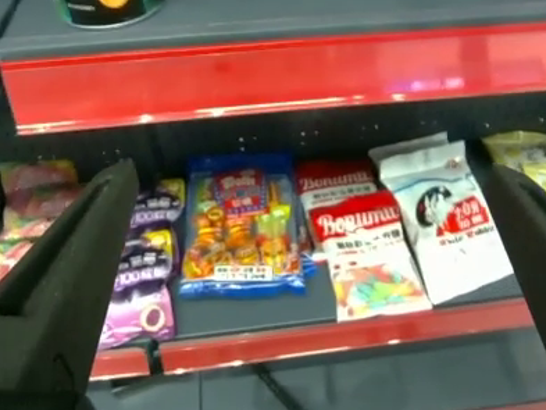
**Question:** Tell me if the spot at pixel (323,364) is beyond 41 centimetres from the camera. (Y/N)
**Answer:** Y

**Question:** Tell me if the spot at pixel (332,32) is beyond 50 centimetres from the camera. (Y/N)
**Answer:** N

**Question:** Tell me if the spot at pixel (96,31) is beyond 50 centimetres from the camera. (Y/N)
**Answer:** N

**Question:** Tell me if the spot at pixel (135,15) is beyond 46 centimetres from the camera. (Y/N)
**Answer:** N

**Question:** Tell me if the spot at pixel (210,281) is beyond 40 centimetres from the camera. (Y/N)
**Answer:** Y

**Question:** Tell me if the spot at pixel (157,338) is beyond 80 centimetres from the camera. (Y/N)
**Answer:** N

